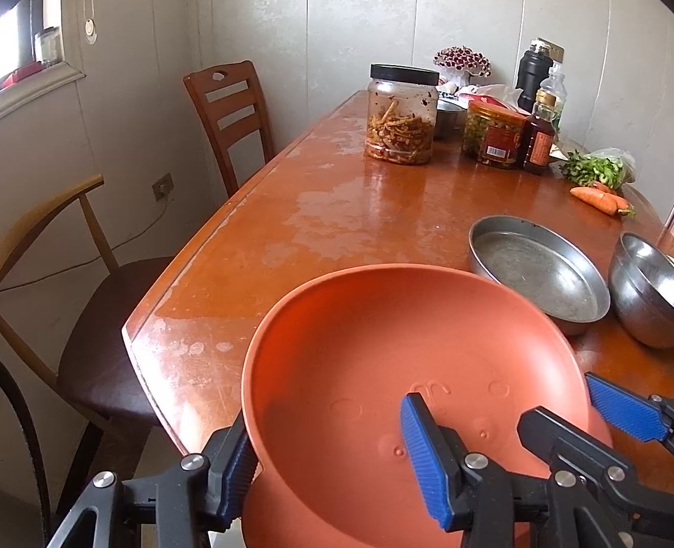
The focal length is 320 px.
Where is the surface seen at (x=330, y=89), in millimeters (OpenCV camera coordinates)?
(-27, -741, 1098)

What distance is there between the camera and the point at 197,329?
0.626 ft

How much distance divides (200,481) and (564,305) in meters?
0.27

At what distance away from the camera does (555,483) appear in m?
0.05

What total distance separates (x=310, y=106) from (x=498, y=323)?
4.097 feet

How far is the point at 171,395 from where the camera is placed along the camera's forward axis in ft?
0.50

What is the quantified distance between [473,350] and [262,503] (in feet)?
0.41

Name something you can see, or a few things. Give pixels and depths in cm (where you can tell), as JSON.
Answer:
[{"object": "steel pan", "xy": [535, 269], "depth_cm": 24.4}, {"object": "wooden table", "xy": [366, 217], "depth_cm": 29.5}, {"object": "steel bowl", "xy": [658, 294]}, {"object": "orange plate", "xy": [366, 351], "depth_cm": 14.3}]

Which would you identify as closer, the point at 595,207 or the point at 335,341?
the point at 335,341

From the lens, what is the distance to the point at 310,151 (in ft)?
1.46

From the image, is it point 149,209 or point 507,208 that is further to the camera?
point 149,209

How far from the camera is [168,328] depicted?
191mm

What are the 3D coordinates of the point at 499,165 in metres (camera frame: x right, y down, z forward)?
(0.257, -0.183, 0.438)

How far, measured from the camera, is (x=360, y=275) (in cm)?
15.2

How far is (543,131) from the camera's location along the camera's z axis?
1.310 ft

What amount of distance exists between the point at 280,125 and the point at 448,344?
51.41 inches

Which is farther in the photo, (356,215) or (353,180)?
(353,180)

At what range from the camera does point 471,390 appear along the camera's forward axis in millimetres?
135
